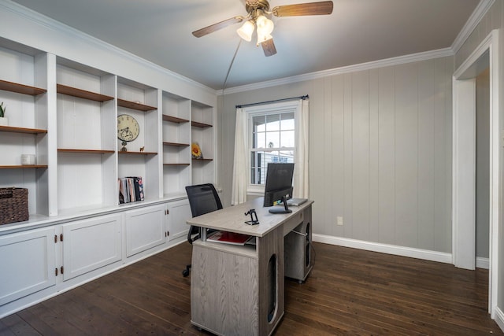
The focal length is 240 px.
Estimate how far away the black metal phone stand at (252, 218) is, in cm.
176.4
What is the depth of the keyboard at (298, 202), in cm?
250.9
